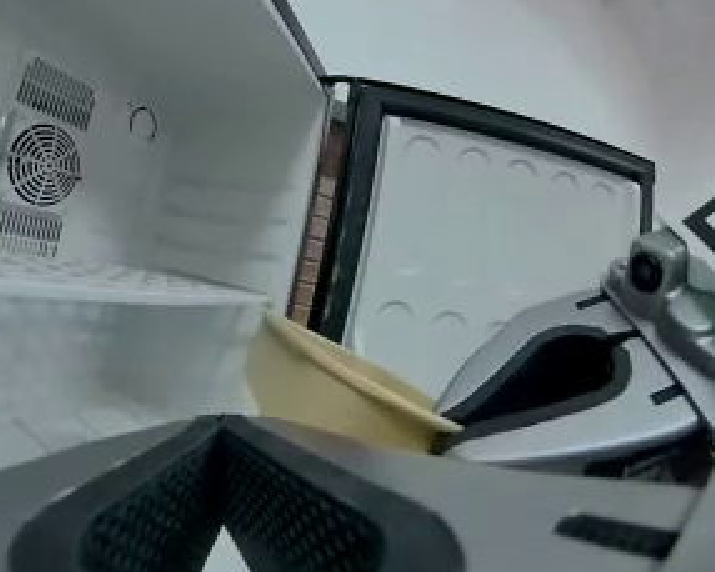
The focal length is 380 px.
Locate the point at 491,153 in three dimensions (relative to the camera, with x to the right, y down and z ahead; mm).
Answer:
(156, -141, 426)

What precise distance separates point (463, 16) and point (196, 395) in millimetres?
1255

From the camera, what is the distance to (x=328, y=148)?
400mm

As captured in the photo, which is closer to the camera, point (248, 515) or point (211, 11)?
point (248, 515)

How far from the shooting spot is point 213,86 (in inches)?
14.02

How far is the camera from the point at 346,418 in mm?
167

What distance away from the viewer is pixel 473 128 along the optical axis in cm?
41.6

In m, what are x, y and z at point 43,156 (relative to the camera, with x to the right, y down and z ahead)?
(-0.273, -0.112, 0.242)

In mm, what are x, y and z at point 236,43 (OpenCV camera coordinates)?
(-94, -216, 281)

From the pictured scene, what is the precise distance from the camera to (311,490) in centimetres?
7.7

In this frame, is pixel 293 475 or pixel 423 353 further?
pixel 423 353

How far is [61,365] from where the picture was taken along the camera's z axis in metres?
0.326

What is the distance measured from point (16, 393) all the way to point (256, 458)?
35.9cm

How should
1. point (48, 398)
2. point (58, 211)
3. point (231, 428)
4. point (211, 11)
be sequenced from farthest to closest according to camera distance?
point (48, 398)
point (58, 211)
point (211, 11)
point (231, 428)

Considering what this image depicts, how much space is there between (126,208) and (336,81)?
0.938 feet

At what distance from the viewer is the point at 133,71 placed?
31.2 centimetres

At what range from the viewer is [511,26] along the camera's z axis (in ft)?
3.666

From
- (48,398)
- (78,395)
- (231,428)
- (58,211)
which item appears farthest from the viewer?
(78,395)

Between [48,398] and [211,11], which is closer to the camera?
[211,11]

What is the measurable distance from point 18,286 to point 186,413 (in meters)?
0.341

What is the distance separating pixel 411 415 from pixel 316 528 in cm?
10.3

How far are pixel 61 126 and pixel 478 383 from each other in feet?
1.289

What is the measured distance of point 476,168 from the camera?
0.423m
